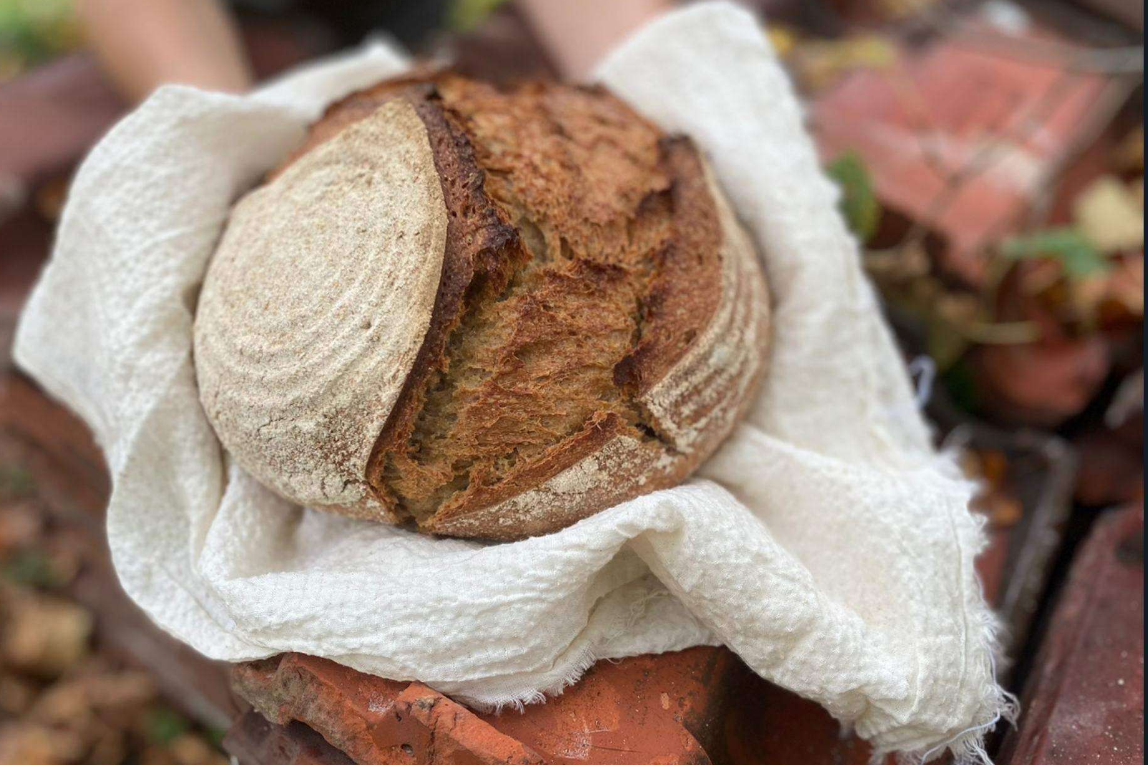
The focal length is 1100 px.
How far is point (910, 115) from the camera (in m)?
0.807
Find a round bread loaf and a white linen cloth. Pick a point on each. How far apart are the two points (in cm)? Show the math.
Round bread loaf: at (482, 312), depth ≈ 44.4 cm
White linen cloth: at (623, 579), depth ≈ 45.4 cm
Offset across the image ≈ 12.4 cm
Depth offset = 45.4 − 44.4 = 1.0 cm
Total distance = √(offset across the image² + depth offset²) = √(12.4² + 1.0²) = 12.4 cm
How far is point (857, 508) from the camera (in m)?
0.464
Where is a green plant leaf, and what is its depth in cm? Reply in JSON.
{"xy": [1059, 251], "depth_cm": 65.7}
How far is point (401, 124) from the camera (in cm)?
45.8
